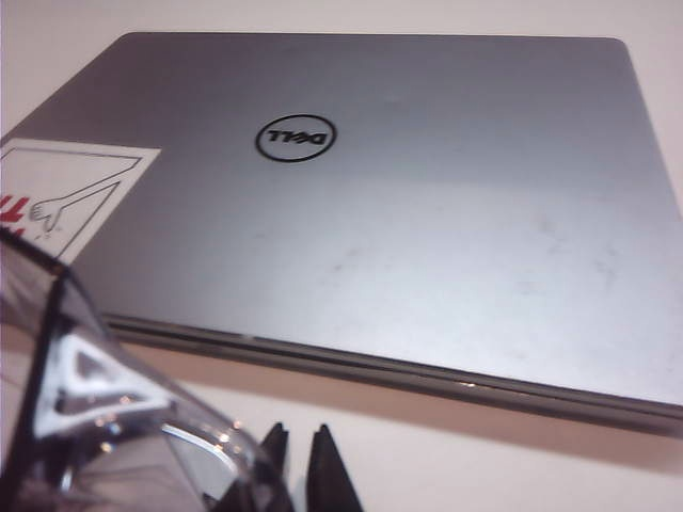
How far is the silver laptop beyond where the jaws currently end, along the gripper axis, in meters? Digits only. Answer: 0.112
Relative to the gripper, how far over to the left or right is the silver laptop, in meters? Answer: 0.040 right
